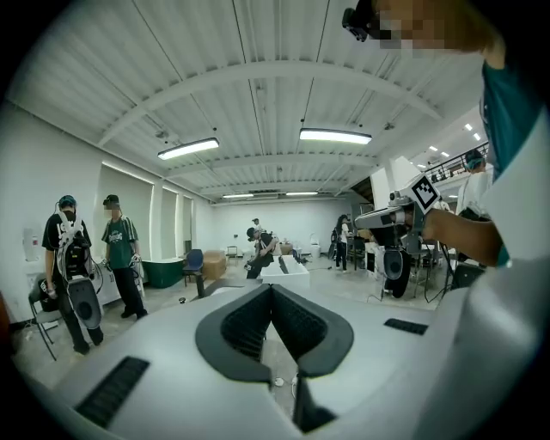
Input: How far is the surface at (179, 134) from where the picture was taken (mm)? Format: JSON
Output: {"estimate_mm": 1735}
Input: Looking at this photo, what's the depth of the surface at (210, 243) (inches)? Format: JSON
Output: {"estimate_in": 202.5}
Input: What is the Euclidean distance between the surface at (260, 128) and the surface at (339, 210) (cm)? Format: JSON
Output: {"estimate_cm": 446.7}
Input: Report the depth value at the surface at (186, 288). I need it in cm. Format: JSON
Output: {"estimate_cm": 243.3}
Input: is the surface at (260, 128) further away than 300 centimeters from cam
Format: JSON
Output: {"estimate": false}
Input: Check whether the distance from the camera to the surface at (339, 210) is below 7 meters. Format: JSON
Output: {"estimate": true}
